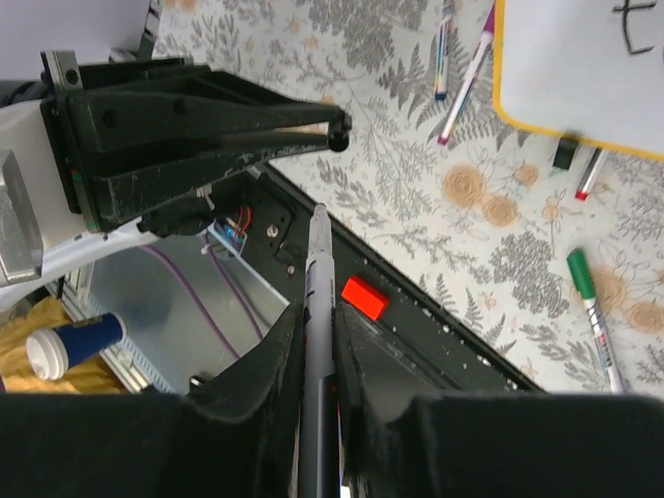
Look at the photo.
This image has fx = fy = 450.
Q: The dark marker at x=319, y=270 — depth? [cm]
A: 15.0 cm
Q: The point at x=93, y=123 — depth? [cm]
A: 17.6 cm
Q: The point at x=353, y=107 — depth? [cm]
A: 47.4 cm
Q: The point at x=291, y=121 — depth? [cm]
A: 22.3 cm
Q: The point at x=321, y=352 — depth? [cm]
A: 11.7 cm
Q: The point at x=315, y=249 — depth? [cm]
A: 16.0 cm
